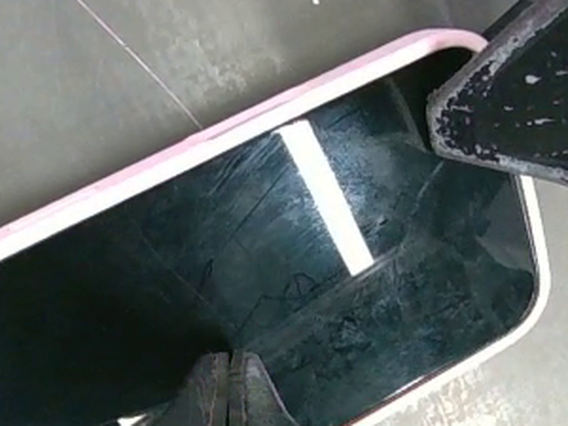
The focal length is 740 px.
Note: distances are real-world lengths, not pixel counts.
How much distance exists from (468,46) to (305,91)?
0.035m

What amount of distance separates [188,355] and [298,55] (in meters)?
0.064

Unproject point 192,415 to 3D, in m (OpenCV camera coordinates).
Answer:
(-0.013, 0.029, 0.105)

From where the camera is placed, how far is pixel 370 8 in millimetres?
154

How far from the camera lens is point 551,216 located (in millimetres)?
185

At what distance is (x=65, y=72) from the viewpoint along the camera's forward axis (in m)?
0.135

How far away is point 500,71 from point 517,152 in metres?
0.018

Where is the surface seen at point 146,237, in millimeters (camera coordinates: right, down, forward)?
(-26, 5, 139)

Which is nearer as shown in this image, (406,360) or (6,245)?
(6,245)

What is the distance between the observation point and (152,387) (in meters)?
0.148

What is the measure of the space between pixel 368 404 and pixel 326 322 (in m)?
0.024

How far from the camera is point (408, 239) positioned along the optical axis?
16.2 centimetres

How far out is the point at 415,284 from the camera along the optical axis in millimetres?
165

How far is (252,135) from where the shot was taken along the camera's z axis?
0.143 m

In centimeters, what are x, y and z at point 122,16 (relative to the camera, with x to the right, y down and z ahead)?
(-3.0, -3.6, 13.7)

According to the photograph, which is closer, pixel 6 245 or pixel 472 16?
pixel 6 245

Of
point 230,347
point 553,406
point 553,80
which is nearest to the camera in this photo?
point 553,80

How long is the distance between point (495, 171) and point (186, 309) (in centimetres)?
7.3

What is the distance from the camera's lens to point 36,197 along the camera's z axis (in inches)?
5.46

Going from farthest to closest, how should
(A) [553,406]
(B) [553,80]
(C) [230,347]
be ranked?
1. (A) [553,406]
2. (C) [230,347]
3. (B) [553,80]

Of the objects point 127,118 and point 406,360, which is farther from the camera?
point 406,360

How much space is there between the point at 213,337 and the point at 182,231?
0.024m

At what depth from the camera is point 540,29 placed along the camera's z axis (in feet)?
0.411
